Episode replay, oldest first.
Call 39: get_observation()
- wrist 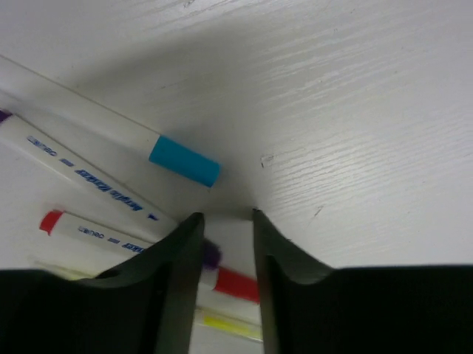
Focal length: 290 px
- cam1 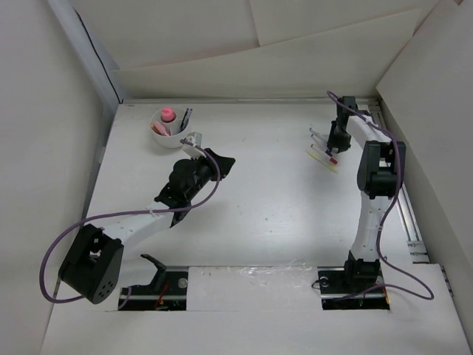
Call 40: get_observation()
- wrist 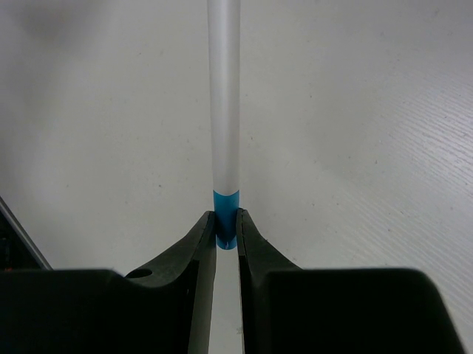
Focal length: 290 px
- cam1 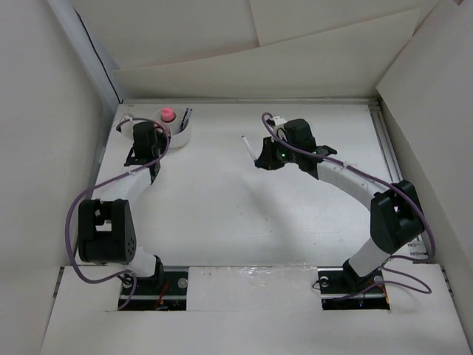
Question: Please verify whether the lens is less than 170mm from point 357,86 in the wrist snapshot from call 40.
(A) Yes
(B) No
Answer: B

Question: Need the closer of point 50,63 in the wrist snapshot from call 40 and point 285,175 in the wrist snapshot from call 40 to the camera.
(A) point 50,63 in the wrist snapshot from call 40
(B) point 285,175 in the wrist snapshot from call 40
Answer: B

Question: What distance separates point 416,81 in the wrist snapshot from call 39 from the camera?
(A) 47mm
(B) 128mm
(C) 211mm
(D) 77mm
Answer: B

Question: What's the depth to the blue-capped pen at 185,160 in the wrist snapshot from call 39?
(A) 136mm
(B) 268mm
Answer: A

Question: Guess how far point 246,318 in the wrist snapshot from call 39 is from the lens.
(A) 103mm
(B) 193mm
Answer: B

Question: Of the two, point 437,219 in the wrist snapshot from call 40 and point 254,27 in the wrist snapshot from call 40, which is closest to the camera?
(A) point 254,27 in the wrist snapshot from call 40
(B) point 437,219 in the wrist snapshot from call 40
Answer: B

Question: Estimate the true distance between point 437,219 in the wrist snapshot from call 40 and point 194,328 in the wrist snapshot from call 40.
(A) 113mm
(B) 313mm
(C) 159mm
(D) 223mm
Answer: D

